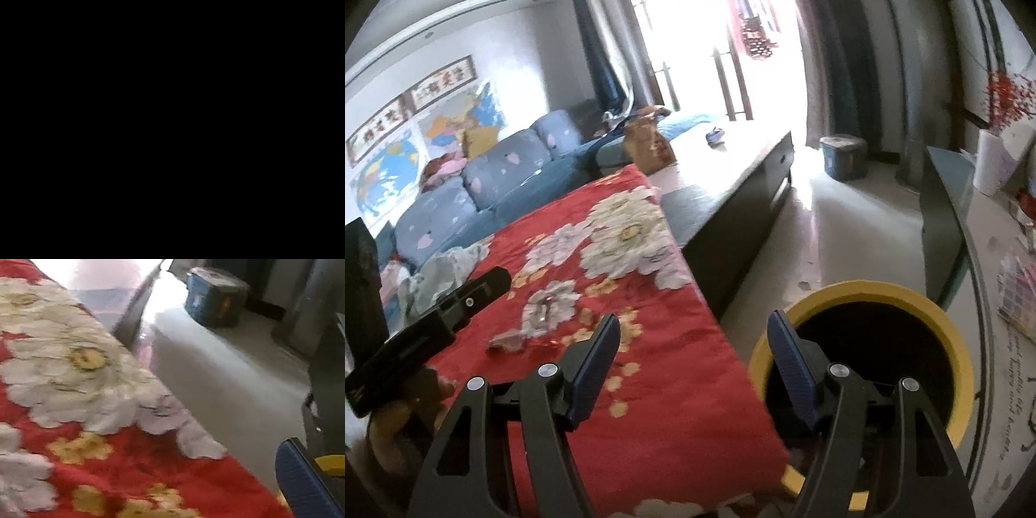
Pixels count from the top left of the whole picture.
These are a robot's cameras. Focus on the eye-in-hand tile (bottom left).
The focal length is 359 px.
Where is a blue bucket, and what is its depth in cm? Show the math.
Location: (214, 297)
Edge pixels: (187, 293), (244, 306)
Size in pixels = sqrt((244 - 187)^2 + (306 - 293)^2) = 58 px
Physical size: about 31.5 cm
Depth = focal length * physical size / size in pixels = 359 * 31.5 / 58 = 195.0 cm
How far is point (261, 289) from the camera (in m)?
2.066
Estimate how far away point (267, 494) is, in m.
0.258
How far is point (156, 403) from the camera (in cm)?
32.1
